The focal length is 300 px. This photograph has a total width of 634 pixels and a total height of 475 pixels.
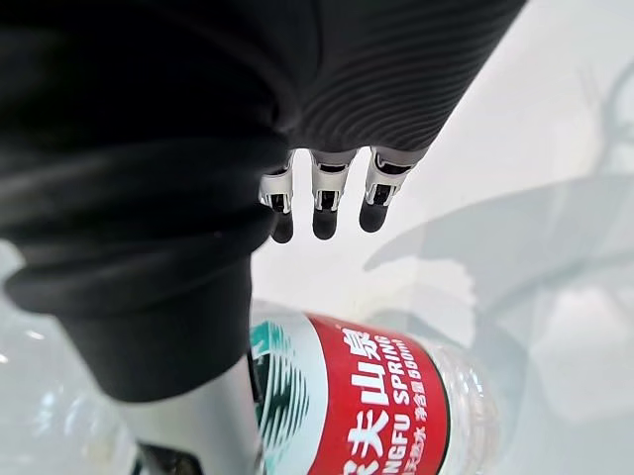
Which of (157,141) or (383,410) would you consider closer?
(157,141)

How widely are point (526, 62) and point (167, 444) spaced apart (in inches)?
8.75

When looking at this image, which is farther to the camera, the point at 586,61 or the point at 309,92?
the point at 586,61

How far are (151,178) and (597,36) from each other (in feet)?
0.684

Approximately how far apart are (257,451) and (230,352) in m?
0.035

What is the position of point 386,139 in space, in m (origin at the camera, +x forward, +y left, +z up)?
(0.086, -0.022, 0.032)

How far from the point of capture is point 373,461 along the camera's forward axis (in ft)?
0.321

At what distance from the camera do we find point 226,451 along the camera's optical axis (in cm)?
6.8

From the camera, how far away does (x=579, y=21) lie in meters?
0.143

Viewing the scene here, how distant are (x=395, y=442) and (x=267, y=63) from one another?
114mm

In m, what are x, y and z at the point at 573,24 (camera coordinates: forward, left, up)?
(0.144, -0.132, 0.113)

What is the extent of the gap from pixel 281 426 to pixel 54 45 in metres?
0.096

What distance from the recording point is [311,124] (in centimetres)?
7.4

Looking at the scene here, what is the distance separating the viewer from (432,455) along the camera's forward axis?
107 mm

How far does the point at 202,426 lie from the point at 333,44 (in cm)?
7.7

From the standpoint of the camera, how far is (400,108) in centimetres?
7.1

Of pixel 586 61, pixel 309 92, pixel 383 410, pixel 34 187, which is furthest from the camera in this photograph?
pixel 586 61

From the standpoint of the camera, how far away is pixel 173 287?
4.9cm

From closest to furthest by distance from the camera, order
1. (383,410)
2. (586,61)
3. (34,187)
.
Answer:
(34,187), (383,410), (586,61)

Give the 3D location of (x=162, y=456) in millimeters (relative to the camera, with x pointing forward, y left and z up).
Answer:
(63, 30, -43)

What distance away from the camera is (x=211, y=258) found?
50 millimetres

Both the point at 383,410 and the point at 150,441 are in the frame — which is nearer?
the point at 150,441

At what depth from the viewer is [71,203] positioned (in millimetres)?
41
